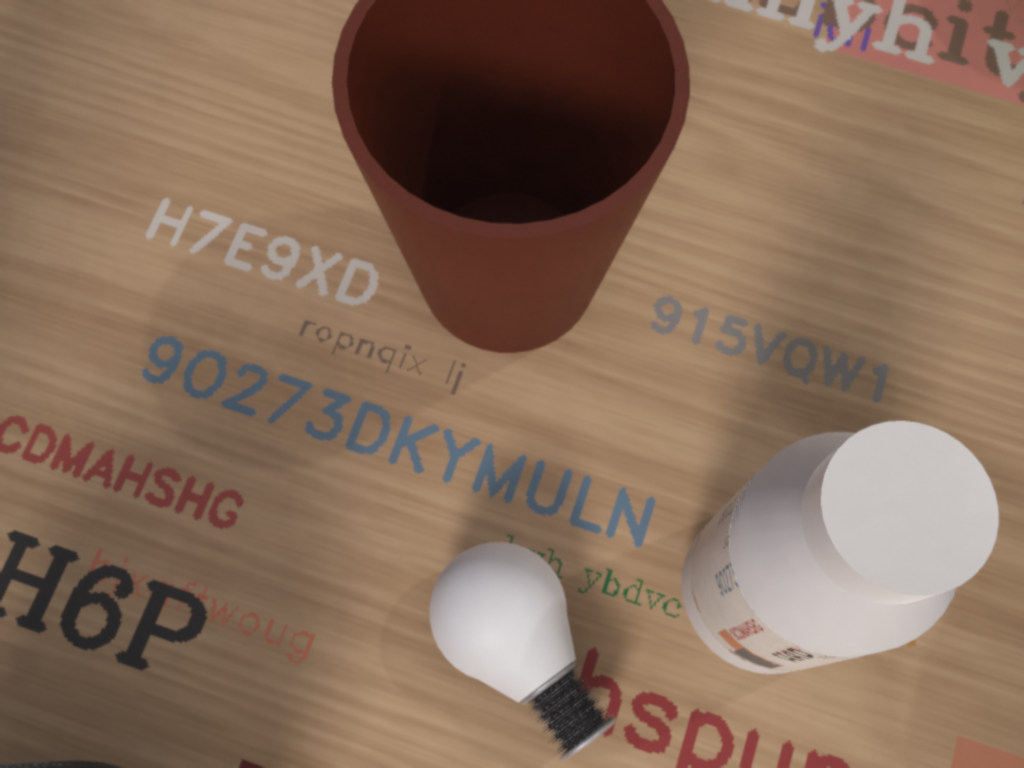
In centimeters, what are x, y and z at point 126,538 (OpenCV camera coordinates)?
(-10.1, 4.1, 29.0)

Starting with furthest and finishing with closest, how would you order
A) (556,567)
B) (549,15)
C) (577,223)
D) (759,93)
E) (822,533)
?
(759,93), (556,567), (549,15), (577,223), (822,533)

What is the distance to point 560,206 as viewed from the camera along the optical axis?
31.4cm

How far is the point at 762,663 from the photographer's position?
0.260 m

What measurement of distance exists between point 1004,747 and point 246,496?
20.4cm

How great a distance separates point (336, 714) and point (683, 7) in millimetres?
232

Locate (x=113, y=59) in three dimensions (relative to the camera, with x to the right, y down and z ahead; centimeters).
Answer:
(-12.1, -9.8, 33.5)

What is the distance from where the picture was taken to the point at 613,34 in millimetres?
244

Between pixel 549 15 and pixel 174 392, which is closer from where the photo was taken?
pixel 549 15

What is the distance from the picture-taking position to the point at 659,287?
0.314 m

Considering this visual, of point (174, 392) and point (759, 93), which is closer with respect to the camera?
point (174, 392)

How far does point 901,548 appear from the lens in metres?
0.184

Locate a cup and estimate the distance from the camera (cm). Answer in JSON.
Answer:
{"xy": [510, 147], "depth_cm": 29.8}

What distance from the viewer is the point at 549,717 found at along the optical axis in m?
0.259

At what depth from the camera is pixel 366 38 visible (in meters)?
0.230

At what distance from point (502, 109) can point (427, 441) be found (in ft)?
0.295

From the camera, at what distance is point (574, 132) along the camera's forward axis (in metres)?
0.283

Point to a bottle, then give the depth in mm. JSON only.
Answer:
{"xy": [840, 548], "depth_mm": 184}

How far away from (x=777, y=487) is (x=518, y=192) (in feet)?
0.454
